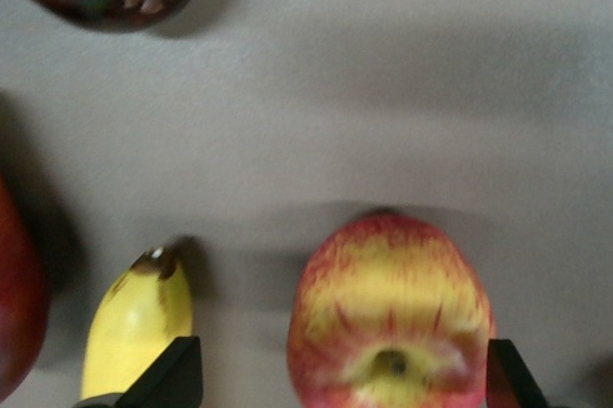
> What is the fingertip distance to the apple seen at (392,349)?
Measured at the fingertips, my distance to the apple seen at (392,349) is 1.0 inches.
